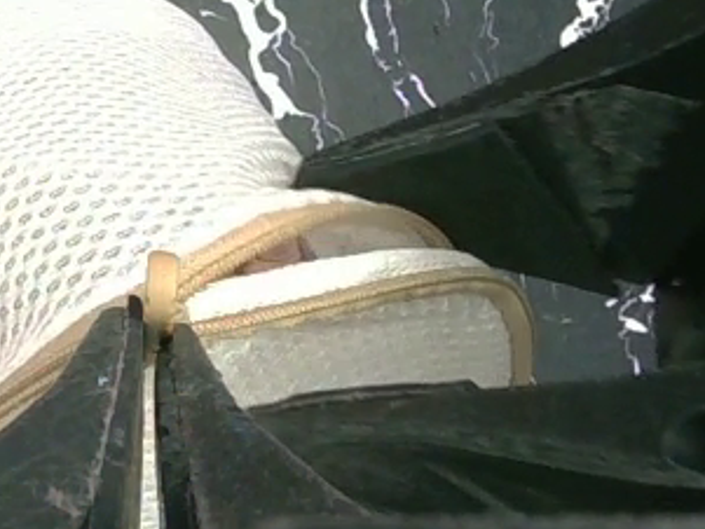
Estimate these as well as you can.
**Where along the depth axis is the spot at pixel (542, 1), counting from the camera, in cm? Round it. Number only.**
47

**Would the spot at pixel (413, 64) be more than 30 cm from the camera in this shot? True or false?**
true

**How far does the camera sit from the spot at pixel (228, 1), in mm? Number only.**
405

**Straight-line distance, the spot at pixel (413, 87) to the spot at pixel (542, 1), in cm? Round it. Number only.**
8

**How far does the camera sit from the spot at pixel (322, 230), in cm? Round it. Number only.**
19

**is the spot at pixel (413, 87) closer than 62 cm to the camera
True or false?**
true

